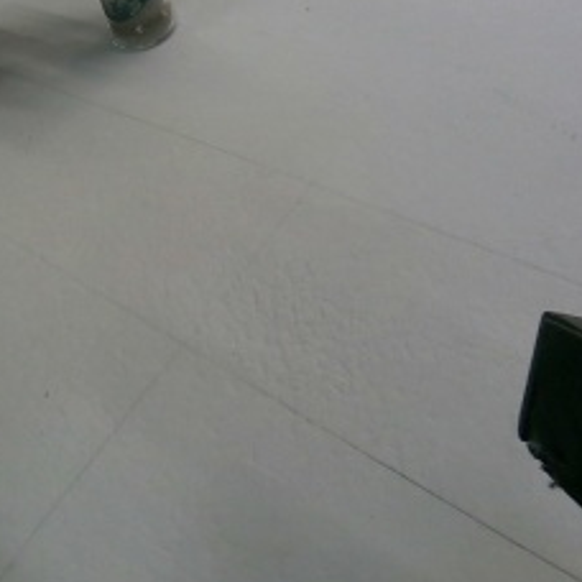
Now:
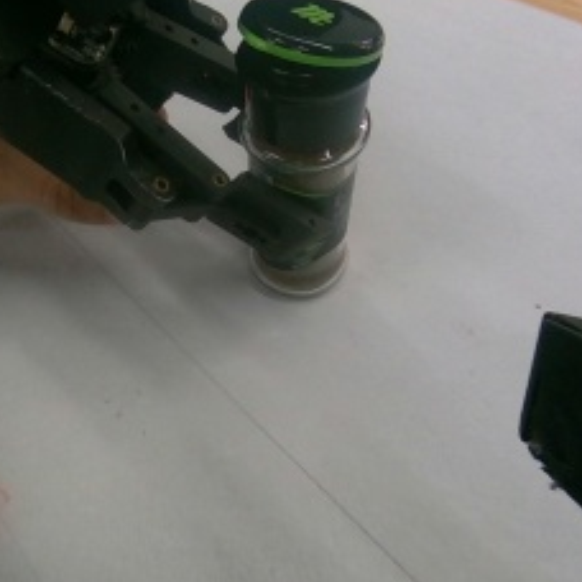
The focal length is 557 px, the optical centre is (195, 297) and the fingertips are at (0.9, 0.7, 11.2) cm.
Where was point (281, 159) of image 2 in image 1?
out of view
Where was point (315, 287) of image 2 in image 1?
[156, 34]
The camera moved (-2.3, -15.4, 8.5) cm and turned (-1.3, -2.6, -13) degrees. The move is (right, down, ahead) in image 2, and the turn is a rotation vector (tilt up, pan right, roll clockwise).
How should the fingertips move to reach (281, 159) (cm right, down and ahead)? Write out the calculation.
Match in image 1: out of view, so can't triangulate
Depth ~ 17.1 cm
Right of the camera = (x - centre x) * depth / focal length = (281 - 195) * 17.1 / 557 = 2.6 cm
Down from the camera = (y - centre y) * depth / focal length = (159 - 297) * 17.1 / 557 = -4.2 cm
Offset = (right, down, depth) - fingertips = (2.6, -4.2, 17.1) - (0.9, 0.7, 11.2) = (1.7, -4.9, 5.9) cm
Between the fingers? no
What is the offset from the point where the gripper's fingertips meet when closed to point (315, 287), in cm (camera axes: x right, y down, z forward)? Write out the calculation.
Match in image 1: (156, 34)
Lens distortion: small
Without the rotation = (156, 34) rotated by (1.3, 2.6, 13) degrees = (243, 19)
Parallax in y = 19 - 287 = -268 px
Pixels from centre = 19 - 297 = -278 px
Depth = (focal length * move down - pixels from centre * move ahead) / parallax = (557 * (-15.4) - (-278) * 8.5) / (-268) = (-8577.8 - (-2363)) / (-268) = -6214.8 / (-268) = 23.2 cm
Right of the camera = (x - centre x) * depth / focal length = (315 - 195) * 23.2 / 557 = 5.0 cm
Down from the camera = (y - centre y) * depth / focal length = (287 - 297) * 23.2 / 557 = -0.4 cm
Offset = (right, down, depth) - fingertips = (5.0, -0.4, 23.2) - (0.9, 0.7, 11.2) = (4.1, -1.1, 12.0) cm
Between the fingers? no
